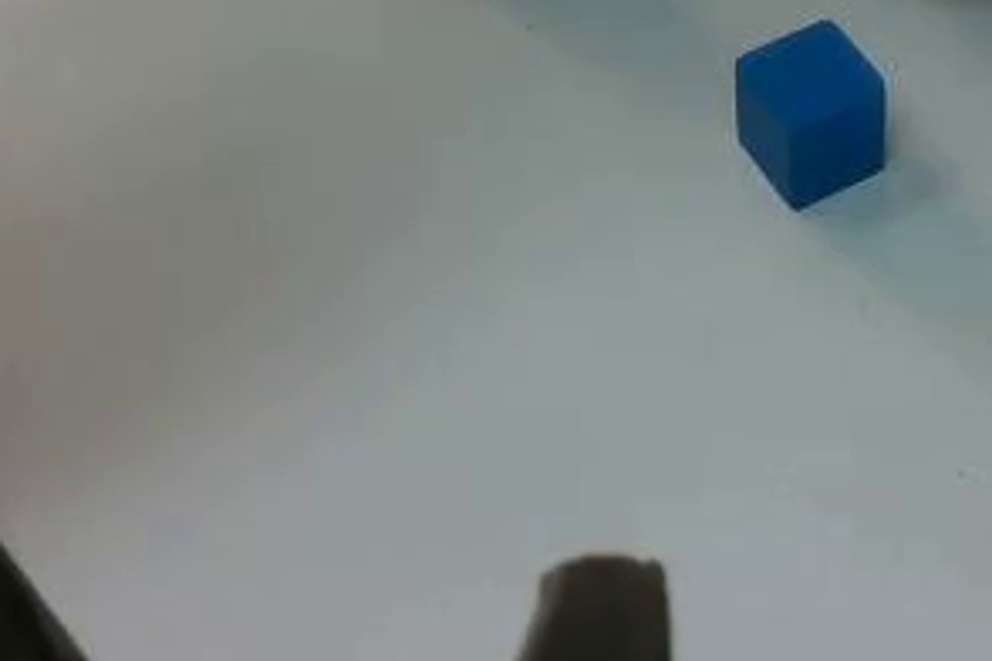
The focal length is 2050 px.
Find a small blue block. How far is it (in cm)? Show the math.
Location: (808, 85)
Endpoints: (779, 41), (847, 185)
Size in the image = √((847 − 779)² + (185 − 41)²) = 159 px
Real size ≈ 3.9 cm
Depth = focal length × real size / size in the image = 2050 × 3.9 / 159 = 50.3 cm
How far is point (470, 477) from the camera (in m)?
0.460
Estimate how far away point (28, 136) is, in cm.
53.8
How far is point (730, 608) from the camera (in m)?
0.434
